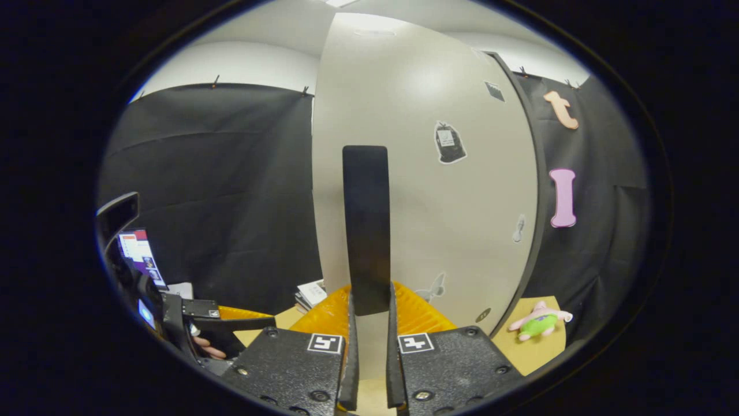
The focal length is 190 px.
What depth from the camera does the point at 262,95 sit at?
0.68 m

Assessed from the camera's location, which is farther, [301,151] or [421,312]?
[301,151]

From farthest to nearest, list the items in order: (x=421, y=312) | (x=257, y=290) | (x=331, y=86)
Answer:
(x=257, y=290) > (x=331, y=86) > (x=421, y=312)

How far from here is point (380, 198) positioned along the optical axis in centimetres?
11.2

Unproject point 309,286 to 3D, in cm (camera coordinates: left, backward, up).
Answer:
(25.3, -66.8, -34.2)

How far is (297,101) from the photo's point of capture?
2.632 feet

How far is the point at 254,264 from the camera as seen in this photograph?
0.77 metres

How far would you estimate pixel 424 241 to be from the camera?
155 mm

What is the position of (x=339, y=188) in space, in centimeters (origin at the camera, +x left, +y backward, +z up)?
(2.3, -12.7, 1.9)

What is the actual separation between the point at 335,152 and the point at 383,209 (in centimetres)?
5.8

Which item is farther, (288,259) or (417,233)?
(288,259)

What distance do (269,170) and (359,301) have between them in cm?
88.2

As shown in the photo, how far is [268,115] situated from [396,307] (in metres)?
1.06

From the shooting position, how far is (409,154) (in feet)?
0.45

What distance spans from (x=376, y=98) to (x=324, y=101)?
0.04 m

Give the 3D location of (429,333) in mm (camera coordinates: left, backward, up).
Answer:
(-27, -65, -63)

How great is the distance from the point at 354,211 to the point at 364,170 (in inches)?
1.12

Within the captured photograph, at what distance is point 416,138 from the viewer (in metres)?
0.14

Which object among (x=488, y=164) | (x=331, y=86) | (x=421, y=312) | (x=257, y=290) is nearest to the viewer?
(x=421, y=312)

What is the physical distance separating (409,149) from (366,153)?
1.95 inches

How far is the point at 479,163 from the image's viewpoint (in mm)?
162

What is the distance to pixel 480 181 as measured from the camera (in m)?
0.17
